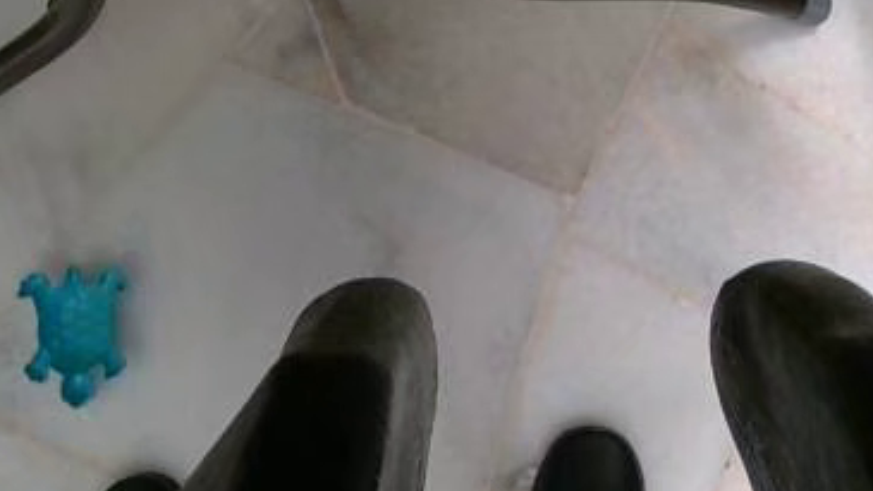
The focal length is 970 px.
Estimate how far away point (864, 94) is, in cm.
65.4
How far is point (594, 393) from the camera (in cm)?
64.4
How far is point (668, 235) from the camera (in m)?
0.650
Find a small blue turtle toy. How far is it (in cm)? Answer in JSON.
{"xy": [77, 329], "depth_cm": 65.1}
